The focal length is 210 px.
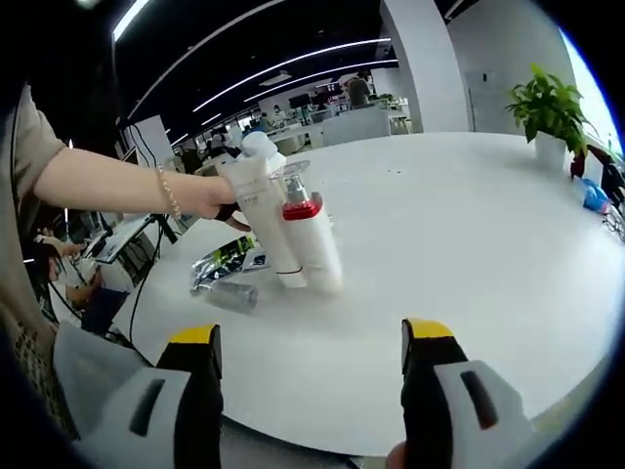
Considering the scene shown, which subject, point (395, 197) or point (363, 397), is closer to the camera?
point (363, 397)

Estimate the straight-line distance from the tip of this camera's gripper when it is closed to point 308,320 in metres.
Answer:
0.122

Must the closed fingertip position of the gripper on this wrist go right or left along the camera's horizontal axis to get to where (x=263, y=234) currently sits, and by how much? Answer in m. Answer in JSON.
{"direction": "left", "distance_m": 0.068}

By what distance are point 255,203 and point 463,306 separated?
267 mm

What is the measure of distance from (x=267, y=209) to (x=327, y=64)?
5655 mm

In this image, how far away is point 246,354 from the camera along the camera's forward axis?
0.702 ft

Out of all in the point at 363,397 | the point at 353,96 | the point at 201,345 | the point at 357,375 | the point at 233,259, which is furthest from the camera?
the point at 353,96

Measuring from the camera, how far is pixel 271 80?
13.523 feet

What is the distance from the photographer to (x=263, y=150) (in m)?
0.254

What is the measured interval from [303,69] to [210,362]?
5801 millimetres

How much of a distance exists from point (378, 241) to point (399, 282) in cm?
9.2

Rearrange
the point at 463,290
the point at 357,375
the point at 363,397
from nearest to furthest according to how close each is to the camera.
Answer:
the point at 363,397 → the point at 357,375 → the point at 463,290

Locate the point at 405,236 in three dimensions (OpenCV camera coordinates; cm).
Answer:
(15.3, 0.6, 30.7)

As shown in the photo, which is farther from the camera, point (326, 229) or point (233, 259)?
point (233, 259)

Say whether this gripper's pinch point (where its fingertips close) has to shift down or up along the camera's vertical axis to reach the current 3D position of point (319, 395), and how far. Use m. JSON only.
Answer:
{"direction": "down", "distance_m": 0.102}

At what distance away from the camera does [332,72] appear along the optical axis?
13.363 ft

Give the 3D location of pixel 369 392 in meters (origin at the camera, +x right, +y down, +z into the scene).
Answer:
(0.055, 0.148, 0.143)

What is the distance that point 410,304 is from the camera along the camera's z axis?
0.210 metres

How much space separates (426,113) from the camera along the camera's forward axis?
1.900 m

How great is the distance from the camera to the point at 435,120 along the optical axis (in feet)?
6.288

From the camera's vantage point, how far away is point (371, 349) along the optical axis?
182 millimetres

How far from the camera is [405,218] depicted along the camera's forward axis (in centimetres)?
34.5

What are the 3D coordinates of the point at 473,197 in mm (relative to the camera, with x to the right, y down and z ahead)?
(339, -74, 327)

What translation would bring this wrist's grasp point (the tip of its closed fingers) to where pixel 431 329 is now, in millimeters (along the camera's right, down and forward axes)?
(47, -8, -48)

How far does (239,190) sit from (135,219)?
25.89 inches

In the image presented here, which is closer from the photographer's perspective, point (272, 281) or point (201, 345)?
point (201, 345)

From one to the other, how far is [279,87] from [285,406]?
19.205 ft
